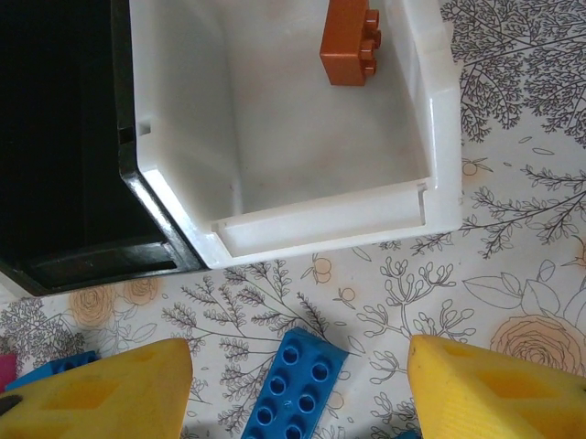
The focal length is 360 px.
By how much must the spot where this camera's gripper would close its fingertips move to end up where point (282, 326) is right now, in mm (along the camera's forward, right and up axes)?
(105, -9, -24)

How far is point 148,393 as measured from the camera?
0.07m

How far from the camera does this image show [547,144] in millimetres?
170

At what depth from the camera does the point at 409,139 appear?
187 mm

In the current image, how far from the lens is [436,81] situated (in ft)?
0.37

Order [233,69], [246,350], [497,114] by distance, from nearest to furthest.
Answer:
[497,114] → [246,350] → [233,69]

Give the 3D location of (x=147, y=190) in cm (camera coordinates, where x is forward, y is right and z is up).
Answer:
(15.0, -6.2, 1.2)

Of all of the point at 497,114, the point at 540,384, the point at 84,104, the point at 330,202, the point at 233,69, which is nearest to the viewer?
the point at 540,384

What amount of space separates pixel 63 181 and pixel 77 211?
0.070ft

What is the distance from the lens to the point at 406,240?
0.18m

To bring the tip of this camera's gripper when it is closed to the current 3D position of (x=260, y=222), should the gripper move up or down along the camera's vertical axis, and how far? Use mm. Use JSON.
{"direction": "up", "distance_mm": 34}

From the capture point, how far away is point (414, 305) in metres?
0.18

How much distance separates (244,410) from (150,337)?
0.244ft

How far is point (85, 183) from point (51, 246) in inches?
2.07

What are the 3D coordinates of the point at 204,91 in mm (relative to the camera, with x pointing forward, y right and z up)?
(187, -48, 67)

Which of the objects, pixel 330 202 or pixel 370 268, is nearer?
pixel 330 202

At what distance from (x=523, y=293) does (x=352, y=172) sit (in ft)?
0.33

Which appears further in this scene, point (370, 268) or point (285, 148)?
point (285, 148)

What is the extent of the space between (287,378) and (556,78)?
196 mm

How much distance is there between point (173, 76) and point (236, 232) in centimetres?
7.6

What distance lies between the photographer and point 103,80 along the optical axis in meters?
0.26

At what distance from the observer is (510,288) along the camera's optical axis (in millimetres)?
167

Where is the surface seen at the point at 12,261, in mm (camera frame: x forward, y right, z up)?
(196, -157, -23)

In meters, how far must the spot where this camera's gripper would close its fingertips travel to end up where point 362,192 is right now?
0.08

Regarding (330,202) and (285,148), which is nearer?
(330,202)

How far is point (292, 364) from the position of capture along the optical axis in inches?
6.66

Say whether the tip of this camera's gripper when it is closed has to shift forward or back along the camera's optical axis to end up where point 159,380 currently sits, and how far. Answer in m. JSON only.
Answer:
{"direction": "back", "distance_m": 0.019}
